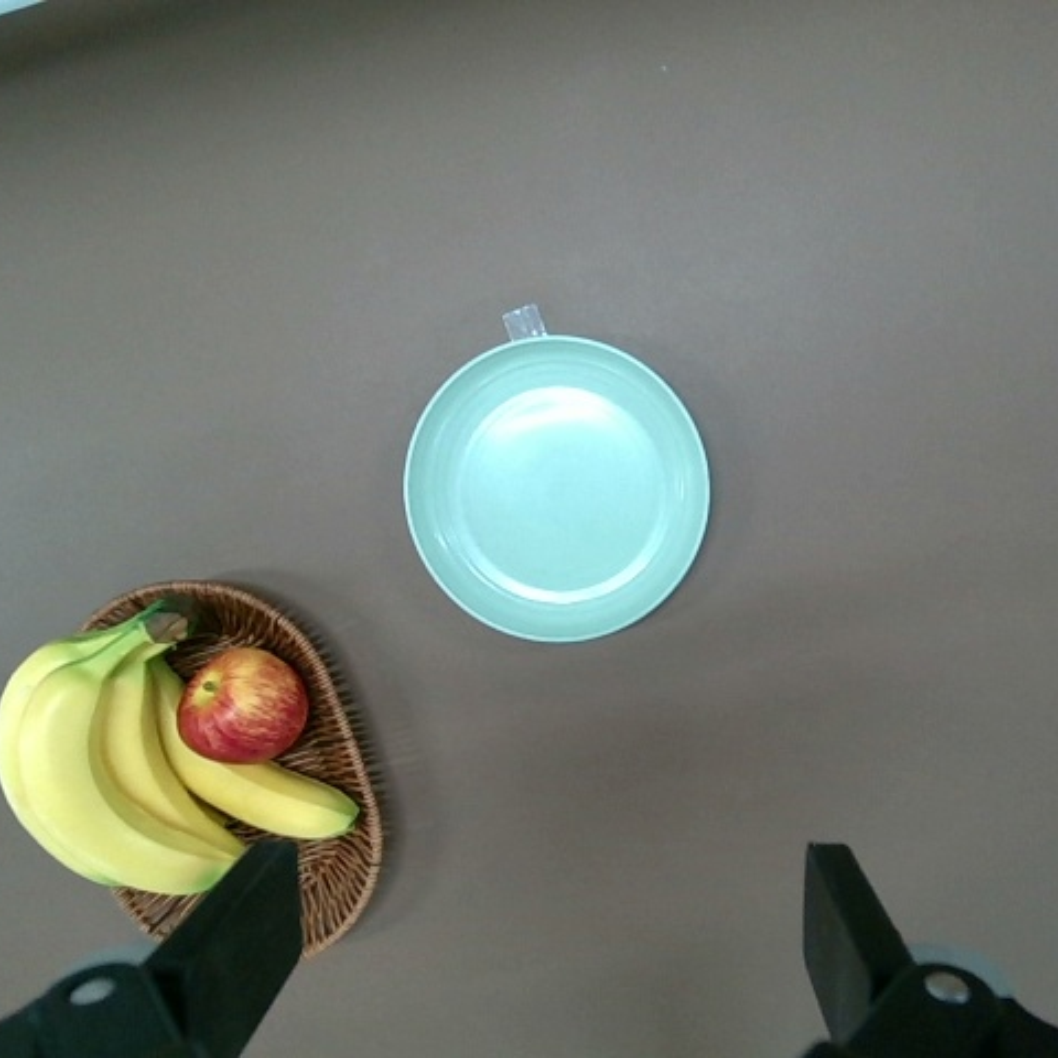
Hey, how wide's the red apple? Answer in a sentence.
The physical width of the red apple comes out to 79 mm.
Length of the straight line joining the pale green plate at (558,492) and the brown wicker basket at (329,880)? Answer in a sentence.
Measured point to point, the pale green plate and the brown wicker basket are 321 mm apart.
